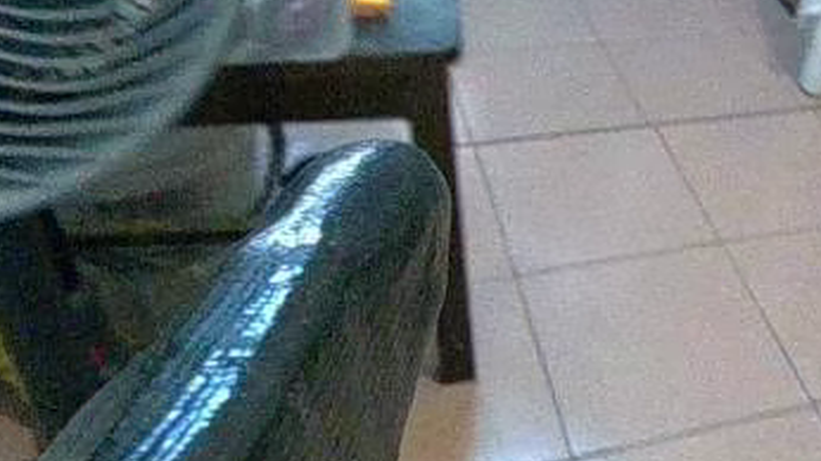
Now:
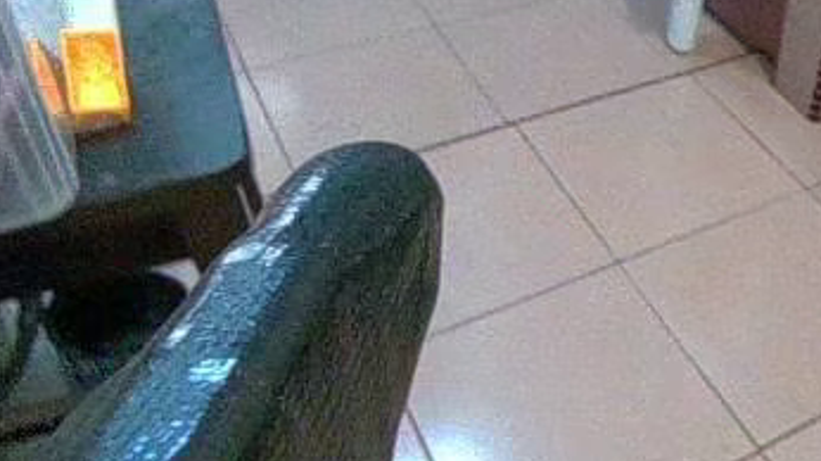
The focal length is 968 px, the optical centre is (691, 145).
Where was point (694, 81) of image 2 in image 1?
[815, 116]
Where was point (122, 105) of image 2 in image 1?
[382, 2]
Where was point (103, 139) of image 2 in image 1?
[367, 21]
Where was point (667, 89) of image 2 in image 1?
[791, 118]
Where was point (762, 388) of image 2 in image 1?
out of view
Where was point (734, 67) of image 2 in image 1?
out of view
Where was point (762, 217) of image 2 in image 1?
out of view
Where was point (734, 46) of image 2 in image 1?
out of view
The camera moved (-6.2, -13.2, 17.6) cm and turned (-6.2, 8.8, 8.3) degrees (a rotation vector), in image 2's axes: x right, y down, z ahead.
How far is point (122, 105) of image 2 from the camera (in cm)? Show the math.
Same point in image 1: (382, 2)
Lens distortion: small
Corrected for the turn = (382, 2) rotated by (6.2, -8.8, -8.3) degrees = (173, -58)
Disparity in y = -58 - 105 = -163 px
Pixels from centre = -58 - 145 = -203 px
Depth = (focal length * move down - pixels from centre * move ahead) / disparity = (968 * (-13.2) - (-203) * 17.6) / (-163) = (-12777.6 - (-3572.8)) / (-163) = -9204.8 / (-163) = 56.5 cm
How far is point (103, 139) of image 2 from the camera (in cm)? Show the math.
Same point in image 1: (367, 21)
Lens distortion: small
Corrected for the turn = (367, 21) rotated by (6.2, -8.8, -8.3) degrees = (160, -35)
Disparity in y = -35 - 139 = -174 px
Pixels from centre = -35 - 145 = -180 px
Depth = (focal length * move down - pixels from centre * move ahead) / disparity = (968 * (-13.2) - (-180) * 17.6) / (-174) = (-12777.6 - (-3168)) / (-174) = -9609.6 / (-174) = 55.2 cm
